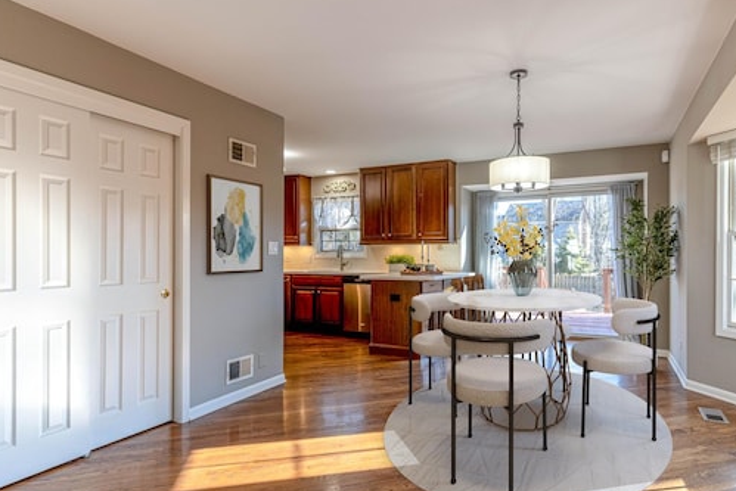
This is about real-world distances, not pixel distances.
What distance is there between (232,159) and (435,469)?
2.64m

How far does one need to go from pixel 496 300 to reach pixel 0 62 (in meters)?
2.94

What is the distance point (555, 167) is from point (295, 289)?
3875mm

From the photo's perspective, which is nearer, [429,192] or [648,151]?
[648,151]

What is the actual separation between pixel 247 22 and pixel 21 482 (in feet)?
8.70

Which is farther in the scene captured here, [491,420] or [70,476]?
[491,420]

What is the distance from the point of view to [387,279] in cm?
522

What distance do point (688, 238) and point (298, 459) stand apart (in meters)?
3.61

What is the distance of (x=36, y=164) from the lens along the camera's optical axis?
2450mm

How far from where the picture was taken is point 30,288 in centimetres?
243

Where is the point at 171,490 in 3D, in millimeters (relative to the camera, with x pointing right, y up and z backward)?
(-977, -1226, -2293)

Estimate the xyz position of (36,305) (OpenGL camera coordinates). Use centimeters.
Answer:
(-173, -32, -246)

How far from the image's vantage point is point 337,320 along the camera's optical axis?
6.30 metres

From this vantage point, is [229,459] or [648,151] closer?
[229,459]

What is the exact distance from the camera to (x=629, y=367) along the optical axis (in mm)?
2695

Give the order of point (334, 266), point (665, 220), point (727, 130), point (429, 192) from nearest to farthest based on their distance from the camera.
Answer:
point (727, 130) < point (665, 220) < point (429, 192) < point (334, 266)

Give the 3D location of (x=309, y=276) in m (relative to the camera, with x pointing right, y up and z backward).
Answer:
(-0.83, -0.45, -6.53)

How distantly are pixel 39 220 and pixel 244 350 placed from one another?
1.74 meters

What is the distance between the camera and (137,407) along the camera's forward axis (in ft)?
9.88

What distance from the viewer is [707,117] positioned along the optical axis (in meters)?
3.04

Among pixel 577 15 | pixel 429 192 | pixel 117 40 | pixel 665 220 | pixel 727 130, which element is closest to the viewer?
pixel 577 15

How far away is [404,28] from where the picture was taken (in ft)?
8.12

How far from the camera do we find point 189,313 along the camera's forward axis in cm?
324
